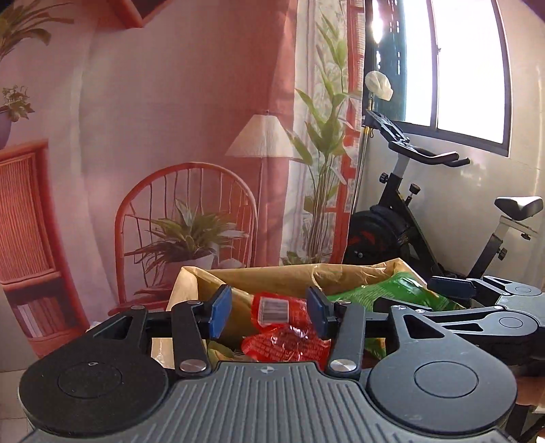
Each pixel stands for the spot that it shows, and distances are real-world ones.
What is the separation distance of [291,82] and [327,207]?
0.479m

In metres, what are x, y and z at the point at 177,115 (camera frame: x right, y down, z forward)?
(-0.200, -0.257, 0.505)

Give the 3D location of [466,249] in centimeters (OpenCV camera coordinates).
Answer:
(100.2, 9.4, 99.1)

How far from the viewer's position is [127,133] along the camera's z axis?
17.69 inches

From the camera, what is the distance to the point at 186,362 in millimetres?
61

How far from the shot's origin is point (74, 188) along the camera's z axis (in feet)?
1.345

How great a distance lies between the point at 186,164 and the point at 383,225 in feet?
3.228

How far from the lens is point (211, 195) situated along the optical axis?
2.069ft

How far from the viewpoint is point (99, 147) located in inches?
16.51

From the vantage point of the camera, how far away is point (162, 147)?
511 millimetres

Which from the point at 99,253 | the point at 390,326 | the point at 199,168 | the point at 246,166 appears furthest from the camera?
the point at 246,166

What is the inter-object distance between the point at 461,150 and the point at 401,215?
1.629 ft

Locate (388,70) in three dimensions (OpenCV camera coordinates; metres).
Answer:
(0.824, -1.089, 1.342)

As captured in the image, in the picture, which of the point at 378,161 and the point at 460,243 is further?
the point at 378,161

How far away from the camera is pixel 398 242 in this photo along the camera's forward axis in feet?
3.625

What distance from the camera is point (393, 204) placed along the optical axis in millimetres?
1136

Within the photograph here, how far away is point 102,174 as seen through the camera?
0.443 m

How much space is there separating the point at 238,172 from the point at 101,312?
20.29 inches

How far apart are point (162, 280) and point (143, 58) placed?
1.787 feet

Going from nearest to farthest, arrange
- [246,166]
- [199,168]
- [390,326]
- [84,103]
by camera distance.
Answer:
[390,326] < [84,103] < [199,168] < [246,166]

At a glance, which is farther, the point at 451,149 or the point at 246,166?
the point at 451,149

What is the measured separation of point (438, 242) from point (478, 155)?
1.717 feet

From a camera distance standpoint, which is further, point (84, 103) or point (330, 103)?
point (330, 103)
